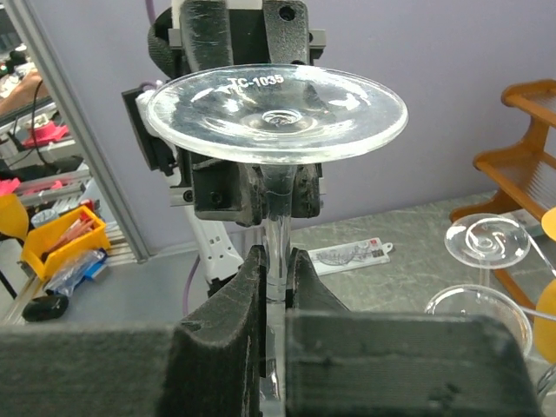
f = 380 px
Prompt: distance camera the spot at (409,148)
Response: 87.5 centimeters

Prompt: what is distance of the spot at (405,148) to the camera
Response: 87.4 centimeters

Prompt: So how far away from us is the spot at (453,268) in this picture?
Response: 74.5 centimeters

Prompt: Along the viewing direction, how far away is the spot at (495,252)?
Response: 31.8 centimeters

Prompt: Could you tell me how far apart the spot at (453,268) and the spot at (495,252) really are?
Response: 46.6 centimeters

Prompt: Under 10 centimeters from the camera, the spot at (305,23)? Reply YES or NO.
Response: NO

